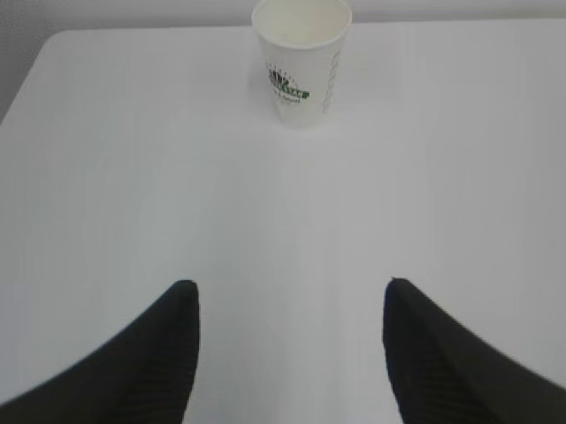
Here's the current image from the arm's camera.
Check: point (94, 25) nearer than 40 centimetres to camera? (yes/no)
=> no
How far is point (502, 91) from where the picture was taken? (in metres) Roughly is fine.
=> The depth is 0.49 metres.
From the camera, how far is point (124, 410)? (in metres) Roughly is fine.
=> Roughly 0.07 metres from the viewpoint.
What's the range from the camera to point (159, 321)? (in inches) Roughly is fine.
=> Around 4 inches.
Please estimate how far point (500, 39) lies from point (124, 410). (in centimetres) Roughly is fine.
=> It's about 60 centimetres.
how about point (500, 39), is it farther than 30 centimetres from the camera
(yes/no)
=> yes
